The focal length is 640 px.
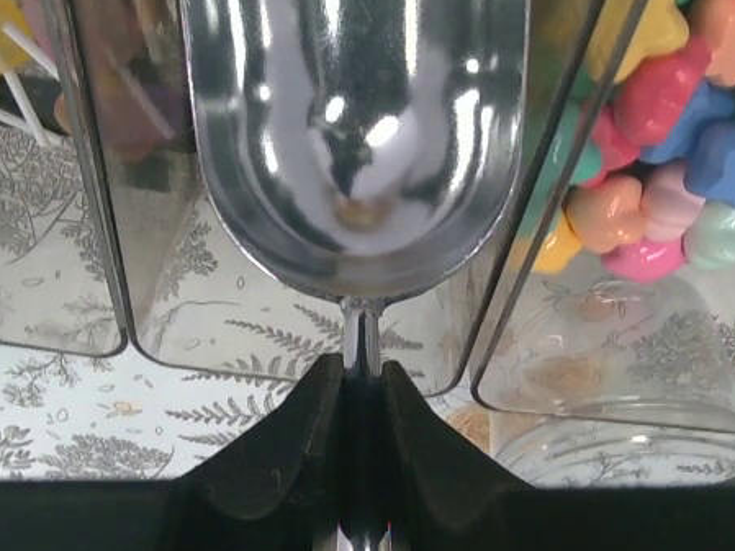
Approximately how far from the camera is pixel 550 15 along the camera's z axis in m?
0.108

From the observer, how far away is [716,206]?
0.167m

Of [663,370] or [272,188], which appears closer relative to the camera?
[272,188]

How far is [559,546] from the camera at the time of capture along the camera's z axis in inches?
1.25

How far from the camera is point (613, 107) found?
140 millimetres

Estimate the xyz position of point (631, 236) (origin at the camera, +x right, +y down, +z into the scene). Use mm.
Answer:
(70, -10, 171)

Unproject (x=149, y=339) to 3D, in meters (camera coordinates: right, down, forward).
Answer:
(-0.083, 0.025, 0.245)

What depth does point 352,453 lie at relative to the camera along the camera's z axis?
0.114 meters

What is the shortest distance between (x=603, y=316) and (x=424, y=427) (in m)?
0.144

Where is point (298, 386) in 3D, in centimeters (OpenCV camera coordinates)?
(-1.3, 2.0, 11.8)

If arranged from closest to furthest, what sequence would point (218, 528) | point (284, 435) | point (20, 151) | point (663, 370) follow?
point (218, 528) < point (284, 435) < point (20, 151) < point (663, 370)

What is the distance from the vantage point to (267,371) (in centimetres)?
25.5

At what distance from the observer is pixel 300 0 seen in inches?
3.92

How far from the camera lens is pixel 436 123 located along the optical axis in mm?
107

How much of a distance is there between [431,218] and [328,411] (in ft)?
0.123

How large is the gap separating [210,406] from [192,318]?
2.25 inches

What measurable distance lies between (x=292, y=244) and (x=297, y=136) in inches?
0.75

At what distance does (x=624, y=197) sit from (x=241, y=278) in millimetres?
123

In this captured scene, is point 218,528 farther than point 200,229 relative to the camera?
No

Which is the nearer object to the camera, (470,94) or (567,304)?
(470,94)

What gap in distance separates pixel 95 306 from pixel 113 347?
23mm

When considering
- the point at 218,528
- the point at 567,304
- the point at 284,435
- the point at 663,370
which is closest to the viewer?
the point at 218,528

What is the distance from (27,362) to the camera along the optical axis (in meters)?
0.260
